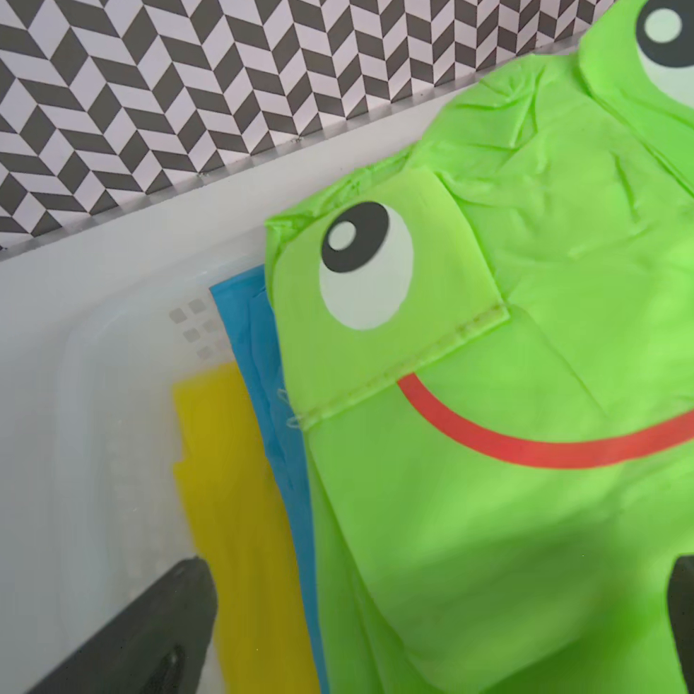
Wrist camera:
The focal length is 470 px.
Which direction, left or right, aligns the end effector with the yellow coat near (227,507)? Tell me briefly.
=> Should be left.
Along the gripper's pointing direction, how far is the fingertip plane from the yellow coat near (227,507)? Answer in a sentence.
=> It's 0.133 metres.
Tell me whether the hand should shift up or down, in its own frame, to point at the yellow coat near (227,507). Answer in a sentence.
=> Shift down.
